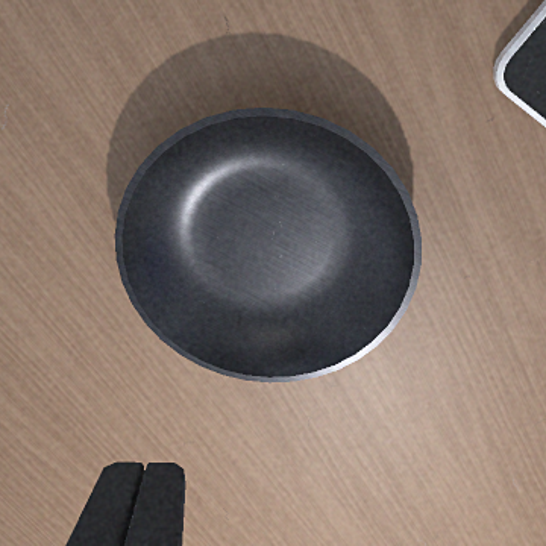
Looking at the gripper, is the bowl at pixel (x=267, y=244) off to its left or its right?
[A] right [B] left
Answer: [A] right
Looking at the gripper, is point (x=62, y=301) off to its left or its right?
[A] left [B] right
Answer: [A] left
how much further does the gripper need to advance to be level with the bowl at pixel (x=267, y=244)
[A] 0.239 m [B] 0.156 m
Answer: [B] 0.156 m
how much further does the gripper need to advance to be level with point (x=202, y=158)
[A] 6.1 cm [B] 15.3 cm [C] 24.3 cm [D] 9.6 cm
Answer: [B] 15.3 cm
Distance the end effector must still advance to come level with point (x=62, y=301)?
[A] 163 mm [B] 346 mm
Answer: [A] 163 mm
